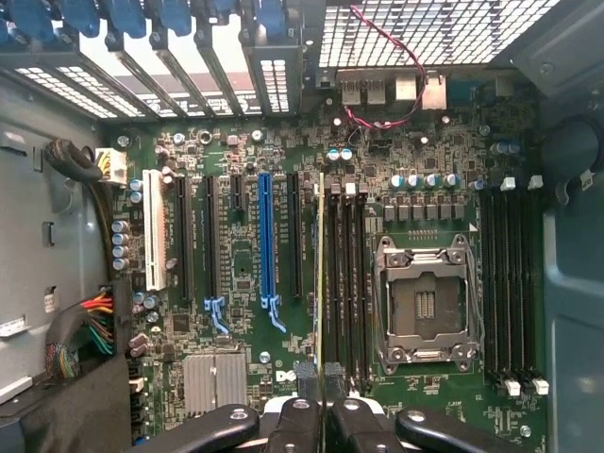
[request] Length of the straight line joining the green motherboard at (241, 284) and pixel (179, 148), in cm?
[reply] 11.1 centimeters.
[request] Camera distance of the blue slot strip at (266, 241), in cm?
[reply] 27.2 centimeters.
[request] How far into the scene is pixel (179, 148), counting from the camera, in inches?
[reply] 10.9 inches.
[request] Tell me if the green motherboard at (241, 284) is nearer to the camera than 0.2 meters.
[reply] Nope.
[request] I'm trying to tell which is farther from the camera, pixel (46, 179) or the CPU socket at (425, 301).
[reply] The CPU socket at (425, 301).
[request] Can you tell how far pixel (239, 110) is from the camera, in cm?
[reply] 26.2 centimeters.
